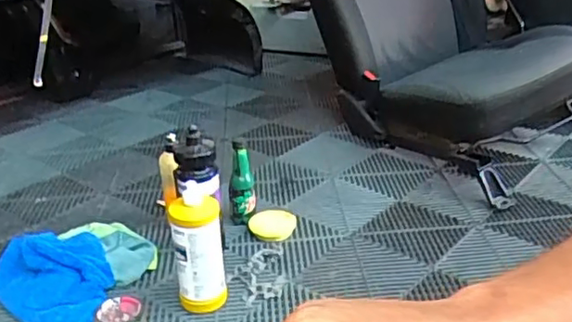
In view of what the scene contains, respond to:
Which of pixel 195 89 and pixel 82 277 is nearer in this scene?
pixel 82 277

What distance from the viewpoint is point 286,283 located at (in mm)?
1150

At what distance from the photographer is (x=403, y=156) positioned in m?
1.574

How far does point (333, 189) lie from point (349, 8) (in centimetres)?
47.6

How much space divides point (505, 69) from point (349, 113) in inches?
17.36

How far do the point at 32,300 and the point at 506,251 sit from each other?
0.897 m

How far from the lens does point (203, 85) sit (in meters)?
2.143

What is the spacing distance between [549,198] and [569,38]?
37.9 cm

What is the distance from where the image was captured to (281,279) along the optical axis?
1158 millimetres

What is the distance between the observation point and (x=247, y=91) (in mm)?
2064

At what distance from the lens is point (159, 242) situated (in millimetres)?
1326

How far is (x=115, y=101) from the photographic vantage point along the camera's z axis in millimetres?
1995

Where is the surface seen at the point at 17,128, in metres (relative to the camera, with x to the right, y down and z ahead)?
(-0.799, -0.096, 1.905)

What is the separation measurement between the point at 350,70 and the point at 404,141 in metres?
0.230

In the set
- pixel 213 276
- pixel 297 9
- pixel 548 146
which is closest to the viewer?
pixel 213 276

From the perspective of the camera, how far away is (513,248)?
122.6 centimetres

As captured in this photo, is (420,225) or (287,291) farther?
(420,225)

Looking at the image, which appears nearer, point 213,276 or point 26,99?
point 213,276

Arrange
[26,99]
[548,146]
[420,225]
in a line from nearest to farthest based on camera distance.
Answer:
[420,225] → [548,146] → [26,99]

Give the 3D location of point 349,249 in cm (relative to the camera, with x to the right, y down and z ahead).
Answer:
(13.0, 17.9, 124.4)

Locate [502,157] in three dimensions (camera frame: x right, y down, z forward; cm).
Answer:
(55.9, -1.0, 155.8)

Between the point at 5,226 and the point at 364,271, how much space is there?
0.785 meters

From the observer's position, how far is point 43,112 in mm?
1962
